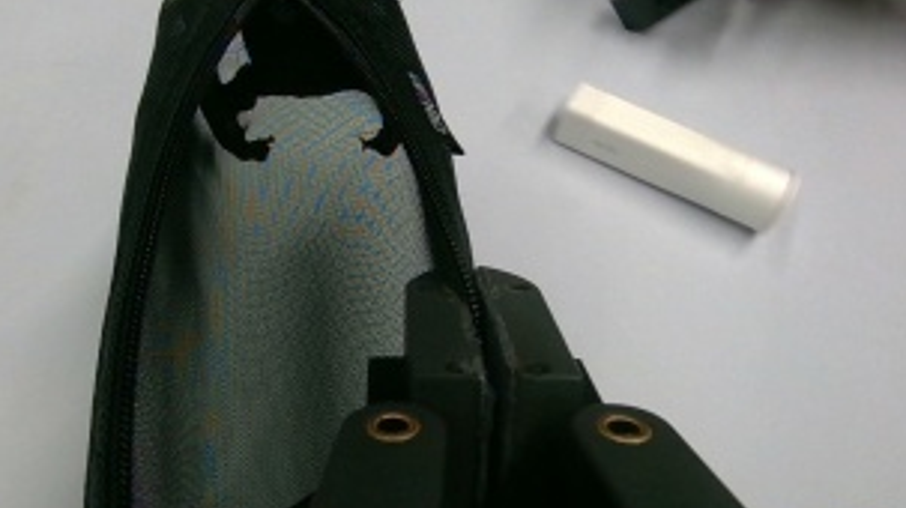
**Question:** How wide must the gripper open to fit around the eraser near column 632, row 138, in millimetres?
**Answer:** about 24 millimetres

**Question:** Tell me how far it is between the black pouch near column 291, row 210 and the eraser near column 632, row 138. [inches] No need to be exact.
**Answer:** about 6 inches

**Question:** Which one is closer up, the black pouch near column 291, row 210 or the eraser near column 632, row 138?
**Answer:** the black pouch

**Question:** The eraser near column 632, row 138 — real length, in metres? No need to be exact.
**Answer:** about 0.09 metres

